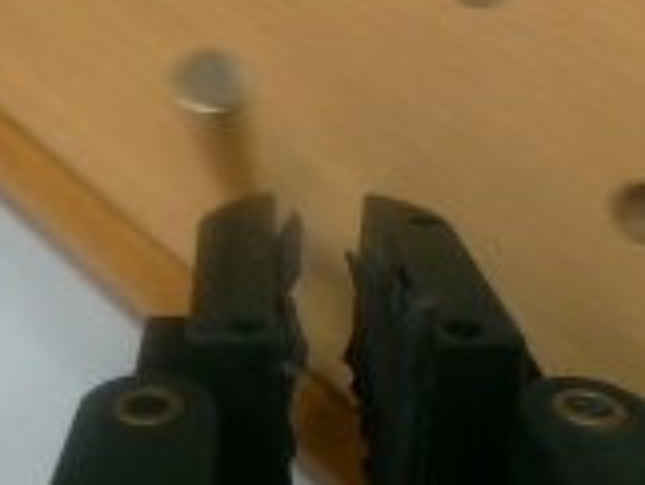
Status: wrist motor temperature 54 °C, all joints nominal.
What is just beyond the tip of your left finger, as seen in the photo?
A metal peg with a round, flat top is just beyond the tip of your left finger.
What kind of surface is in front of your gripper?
A light brown wooden board
What is the distance between the camera and the board located at <626, 70>?
14.8 cm
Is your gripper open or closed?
Your gripper is open, with a gap between its two fingers.
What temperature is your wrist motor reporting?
54 °C
camera-to-spot at pixel <58, 14> minus camera-to-spot at pixel <110, 474>?
9.2 cm
